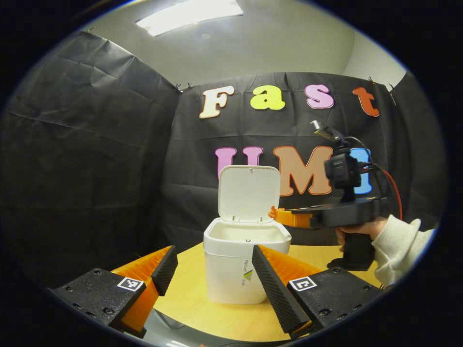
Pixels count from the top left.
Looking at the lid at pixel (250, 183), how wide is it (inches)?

7.2

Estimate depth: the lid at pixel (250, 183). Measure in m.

0.428

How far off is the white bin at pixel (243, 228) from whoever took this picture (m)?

0.431

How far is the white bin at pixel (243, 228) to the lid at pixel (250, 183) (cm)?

15.5

